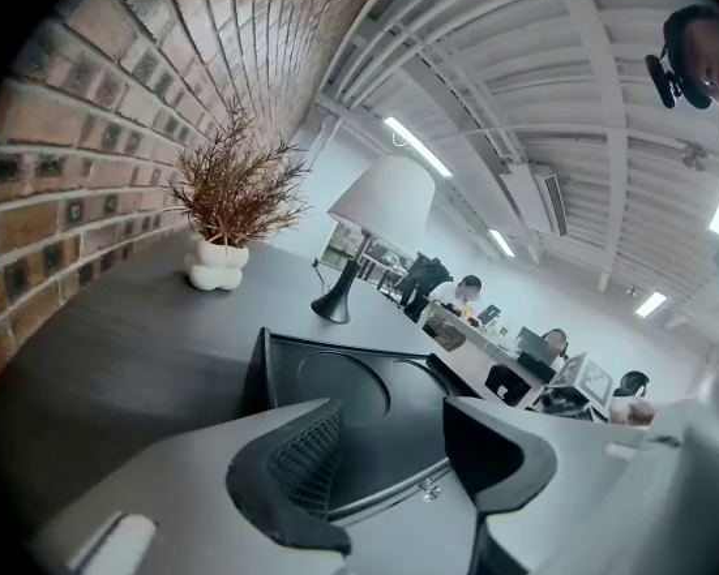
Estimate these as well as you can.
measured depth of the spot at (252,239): 0.3 meters.
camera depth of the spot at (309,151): 2.8 meters.
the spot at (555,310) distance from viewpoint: 2.8 meters.
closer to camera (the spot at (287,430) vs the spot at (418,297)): The spot at (287,430).
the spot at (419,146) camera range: 2.2 meters.
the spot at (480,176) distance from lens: 2.5 meters.
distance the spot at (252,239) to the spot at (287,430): 0.3 meters.
